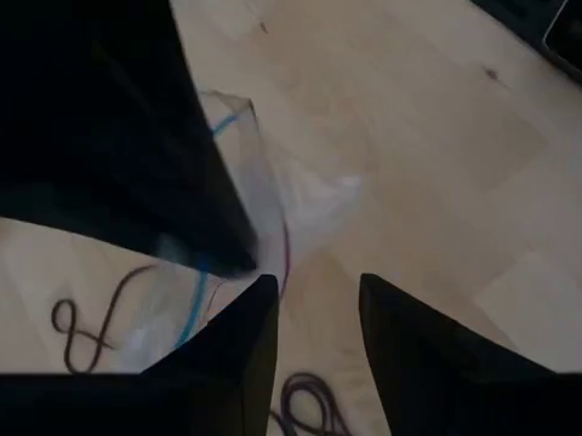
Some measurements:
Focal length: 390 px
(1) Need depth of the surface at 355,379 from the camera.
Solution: about 21.8 centimeters
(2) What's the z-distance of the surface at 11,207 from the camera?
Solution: about 7.1 centimeters
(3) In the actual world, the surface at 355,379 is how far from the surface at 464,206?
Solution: about 11.4 centimeters
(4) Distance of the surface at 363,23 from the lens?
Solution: about 25.4 centimeters
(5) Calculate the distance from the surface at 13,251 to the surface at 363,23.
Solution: about 32.3 centimeters
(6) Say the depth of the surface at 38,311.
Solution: about 30.1 centimeters
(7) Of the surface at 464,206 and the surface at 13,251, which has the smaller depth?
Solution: the surface at 464,206
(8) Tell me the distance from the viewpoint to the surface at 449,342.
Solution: about 6.7 centimeters
